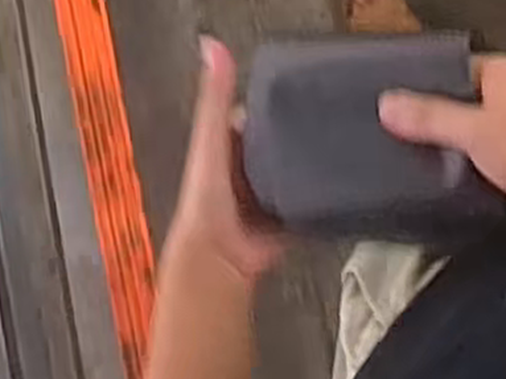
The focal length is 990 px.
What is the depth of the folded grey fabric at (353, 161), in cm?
55.1
